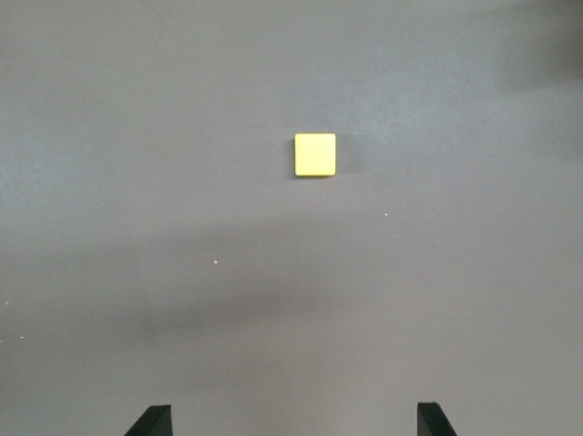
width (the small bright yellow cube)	1.9 inches
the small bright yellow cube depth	20.0 inches
